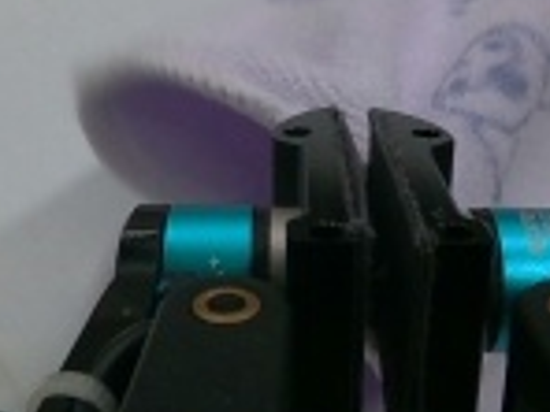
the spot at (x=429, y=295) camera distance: 0.08 m.
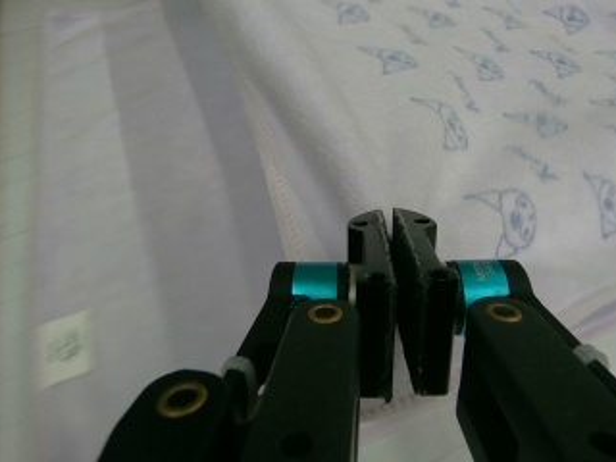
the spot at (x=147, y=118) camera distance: 0.27 m.
